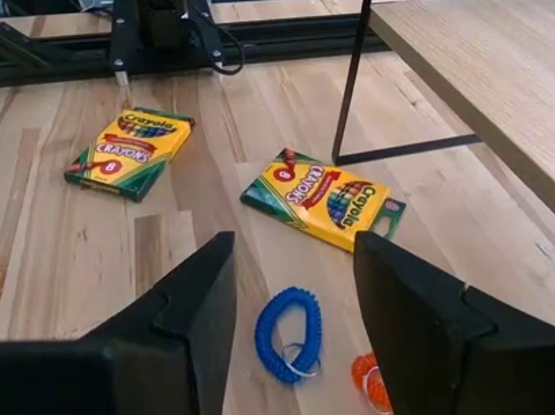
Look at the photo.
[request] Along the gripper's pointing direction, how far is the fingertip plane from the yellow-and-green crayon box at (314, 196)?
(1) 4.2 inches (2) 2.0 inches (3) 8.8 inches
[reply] 3
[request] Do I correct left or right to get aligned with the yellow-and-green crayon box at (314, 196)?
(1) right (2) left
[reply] 1
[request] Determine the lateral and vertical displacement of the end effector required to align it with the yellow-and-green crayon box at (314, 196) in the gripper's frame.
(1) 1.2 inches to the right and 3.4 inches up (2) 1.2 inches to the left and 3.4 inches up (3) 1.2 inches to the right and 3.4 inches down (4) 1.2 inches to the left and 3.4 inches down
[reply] 3
